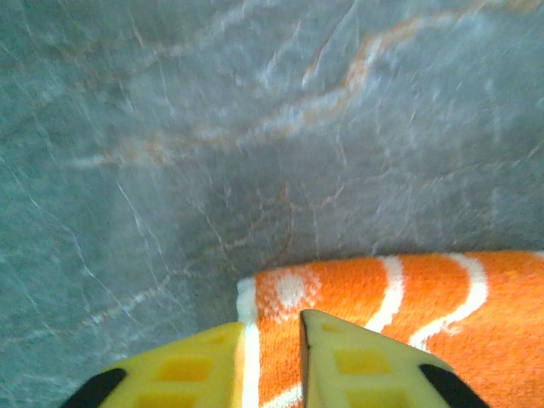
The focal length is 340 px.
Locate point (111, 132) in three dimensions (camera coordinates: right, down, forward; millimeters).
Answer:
(-50, -23, 107)

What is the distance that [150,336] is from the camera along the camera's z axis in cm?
11.8

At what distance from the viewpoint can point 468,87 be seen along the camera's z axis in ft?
0.38

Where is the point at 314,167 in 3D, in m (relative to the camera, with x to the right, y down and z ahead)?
(0.016, -0.013, 0.114)

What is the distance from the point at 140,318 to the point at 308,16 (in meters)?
0.12

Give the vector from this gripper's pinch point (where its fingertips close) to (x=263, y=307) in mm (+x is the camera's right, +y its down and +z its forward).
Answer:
(-2, -1, 16)

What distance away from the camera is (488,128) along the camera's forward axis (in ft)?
0.38

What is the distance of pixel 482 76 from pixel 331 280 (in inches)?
3.45

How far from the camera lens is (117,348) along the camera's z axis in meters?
0.12

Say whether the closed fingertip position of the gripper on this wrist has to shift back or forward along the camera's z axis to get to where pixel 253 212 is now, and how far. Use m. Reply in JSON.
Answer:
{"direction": "forward", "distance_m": 0.021}

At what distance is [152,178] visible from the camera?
11.0 centimetres

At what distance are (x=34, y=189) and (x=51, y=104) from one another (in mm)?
28

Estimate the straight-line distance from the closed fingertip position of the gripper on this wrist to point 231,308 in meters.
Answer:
0.03

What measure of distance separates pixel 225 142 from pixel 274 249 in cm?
4.0

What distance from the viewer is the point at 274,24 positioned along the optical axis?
0.349ft

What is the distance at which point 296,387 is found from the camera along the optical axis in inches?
4.65

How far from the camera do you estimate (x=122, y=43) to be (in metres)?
0.10

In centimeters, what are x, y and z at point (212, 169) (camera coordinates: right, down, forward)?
(-1.9, -1.2, 11.1)

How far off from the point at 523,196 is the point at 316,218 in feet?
0.25

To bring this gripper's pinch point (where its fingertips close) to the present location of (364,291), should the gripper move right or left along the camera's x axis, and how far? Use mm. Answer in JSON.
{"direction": "right", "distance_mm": 31}

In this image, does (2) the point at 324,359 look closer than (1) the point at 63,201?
Yes

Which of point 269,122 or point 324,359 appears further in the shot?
point 269,122

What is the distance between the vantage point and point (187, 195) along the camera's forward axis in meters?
0.11

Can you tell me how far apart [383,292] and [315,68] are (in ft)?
0.25
